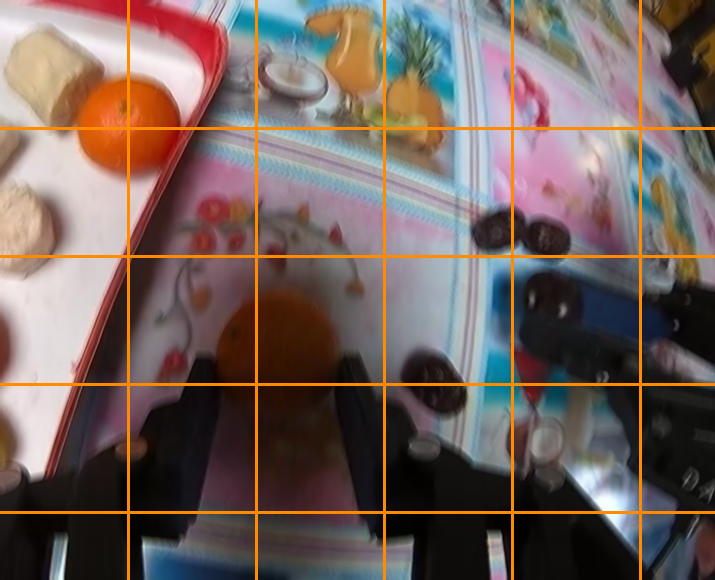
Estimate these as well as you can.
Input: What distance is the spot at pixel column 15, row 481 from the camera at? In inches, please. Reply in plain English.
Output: I'd say 2.2 inches.
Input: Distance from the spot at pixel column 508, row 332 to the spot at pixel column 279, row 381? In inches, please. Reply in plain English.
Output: Best guess: 4.7 inches.
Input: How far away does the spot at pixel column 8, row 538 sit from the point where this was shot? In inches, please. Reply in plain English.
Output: It's about 1.7 inches away.
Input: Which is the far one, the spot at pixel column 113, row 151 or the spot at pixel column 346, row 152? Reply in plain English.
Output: It would be the spot at pixel column 346, row 152.
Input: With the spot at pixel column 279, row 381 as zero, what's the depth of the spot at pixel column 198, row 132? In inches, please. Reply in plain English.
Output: That's about 1.9 inches.
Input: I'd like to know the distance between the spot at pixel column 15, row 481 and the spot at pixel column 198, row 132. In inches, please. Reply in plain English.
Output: That's roughly 5.6 inches.
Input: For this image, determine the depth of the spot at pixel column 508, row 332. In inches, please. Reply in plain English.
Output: The camera is 7.4 inches from the spot at pixel column 508, row 332.
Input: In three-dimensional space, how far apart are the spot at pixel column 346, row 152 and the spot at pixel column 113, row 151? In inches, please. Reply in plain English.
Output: Roughly 3.9 inches in a straight line.
